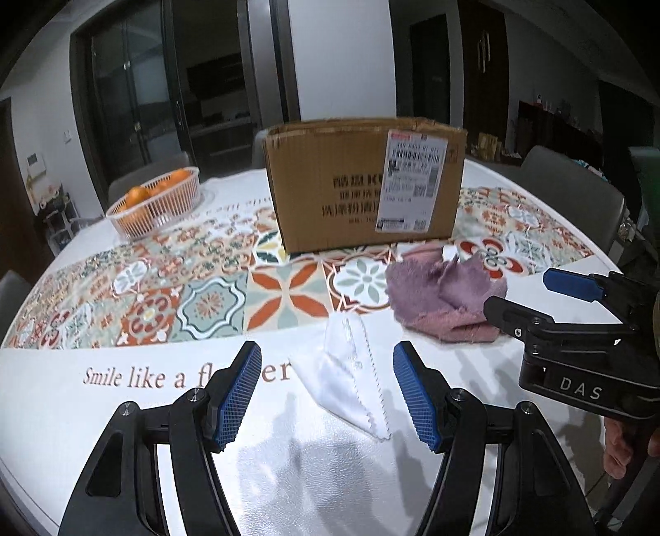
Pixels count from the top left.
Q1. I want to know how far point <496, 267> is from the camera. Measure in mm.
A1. 276 mm

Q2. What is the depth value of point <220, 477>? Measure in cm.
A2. 13.2 cm

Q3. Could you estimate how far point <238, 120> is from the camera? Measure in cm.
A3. 264.9 cm

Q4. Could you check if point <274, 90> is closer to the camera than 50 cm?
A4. no

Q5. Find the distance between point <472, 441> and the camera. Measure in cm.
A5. 5.3 cm

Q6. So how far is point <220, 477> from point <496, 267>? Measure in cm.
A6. 36.7 cm

